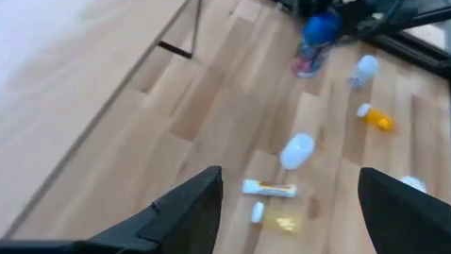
Given the gripper's current pointing direction, how far ahead of the fingertips is the white cap at [259, 206]?
Options: 0.529 m | 0.247 m | 0.116 m
Answer:
0.247 m
What move in the plane normal to the approach direction makes the tool tip face the white cap at [259, 206] head-on?
Options: left 0.023 m / up 0.178 m | right 0.023 m / down 0.178 m | left 0.023 m / down 0.178 m | right 0.023 m / up 0.178 m
Answer:
left 0.023 m / down 0.178 m
